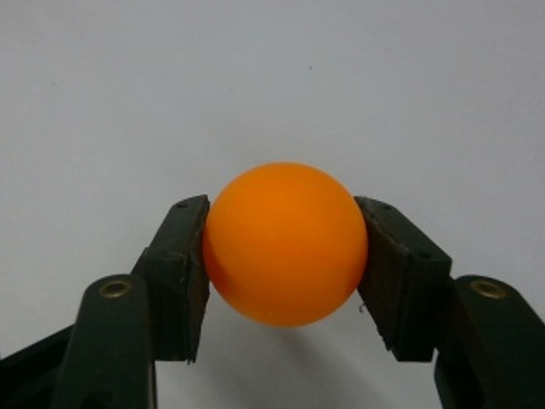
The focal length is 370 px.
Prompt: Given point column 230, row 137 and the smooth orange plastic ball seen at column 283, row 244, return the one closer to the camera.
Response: Closer: the smooth orange plastic ball seen at column 283, row 244

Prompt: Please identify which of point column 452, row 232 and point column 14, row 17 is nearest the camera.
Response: The closer one is point column 452, row 232.

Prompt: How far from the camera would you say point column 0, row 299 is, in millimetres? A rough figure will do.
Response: I'd estimate 136 millimeters.

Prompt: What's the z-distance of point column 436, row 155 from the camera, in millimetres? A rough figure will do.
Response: 178 millimeters from the camera.

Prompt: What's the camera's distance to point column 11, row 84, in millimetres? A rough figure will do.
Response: Its depth is about 180 millimeters.

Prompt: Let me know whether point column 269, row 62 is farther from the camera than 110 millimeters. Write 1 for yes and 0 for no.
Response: 1

